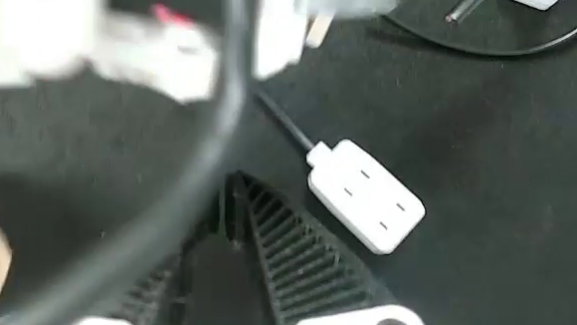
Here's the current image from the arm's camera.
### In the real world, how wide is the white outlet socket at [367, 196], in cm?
3.3 centimeters.

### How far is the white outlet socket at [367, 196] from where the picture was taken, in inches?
8.3 inches.

